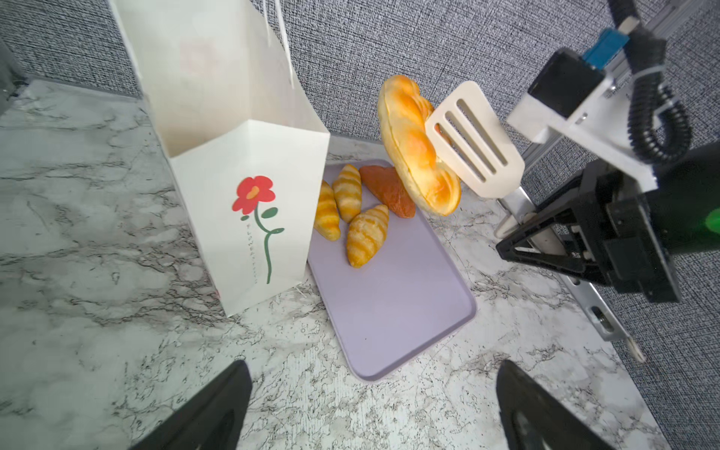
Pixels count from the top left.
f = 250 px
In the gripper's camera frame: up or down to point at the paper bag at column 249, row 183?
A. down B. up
B
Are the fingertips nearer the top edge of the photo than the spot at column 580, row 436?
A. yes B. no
A
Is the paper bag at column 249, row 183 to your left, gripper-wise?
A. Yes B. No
A
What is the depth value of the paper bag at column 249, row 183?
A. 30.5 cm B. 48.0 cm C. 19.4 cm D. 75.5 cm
C
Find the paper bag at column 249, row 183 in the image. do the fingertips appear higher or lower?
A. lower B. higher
A
